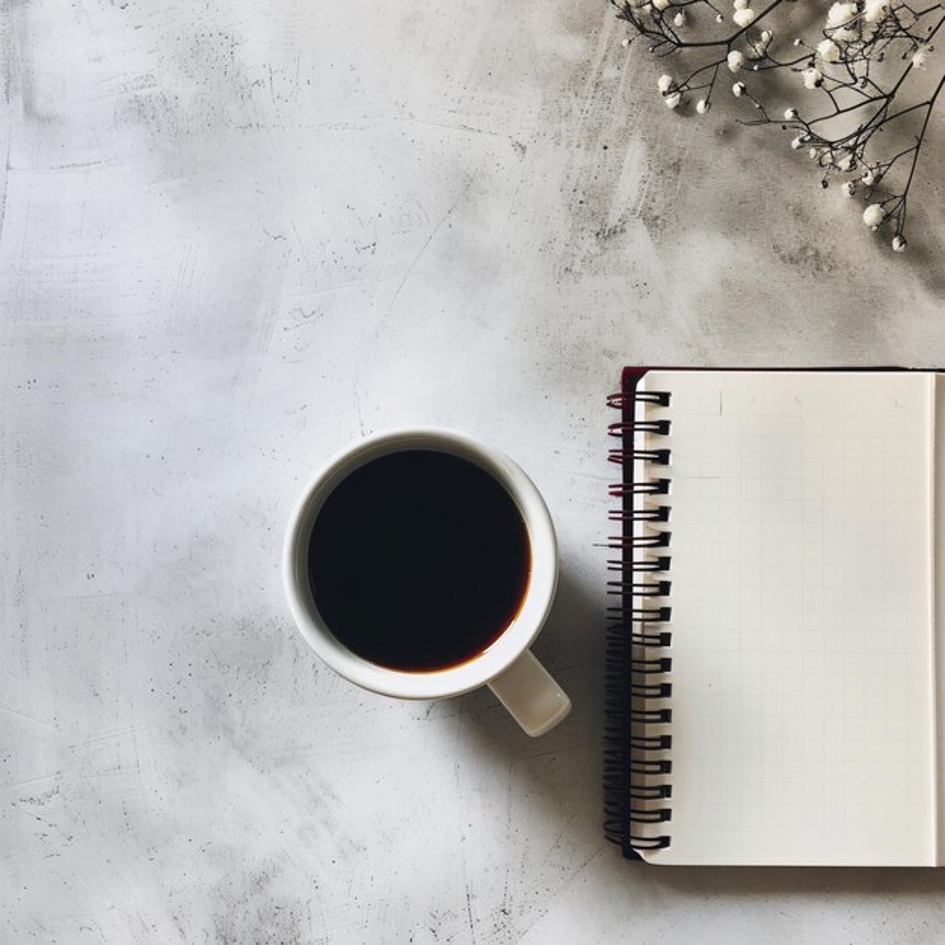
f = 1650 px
Give me the depth of the mug handle.
1. 2.1 inches
2. 9.8 inches
3. 4.5 inches
4. 21.0 inches
4
Give me the depth of the white ceramic mug.
1. 20.6 inches
2. 10.4 inches
1
Give me the depth of the blank notebook page at [800, 616].
1. 10.9 inches
2. 22.2 inches
2
Give me the depth of the black coffee.
1. 9.7 inches
2. 21.4 inches
2
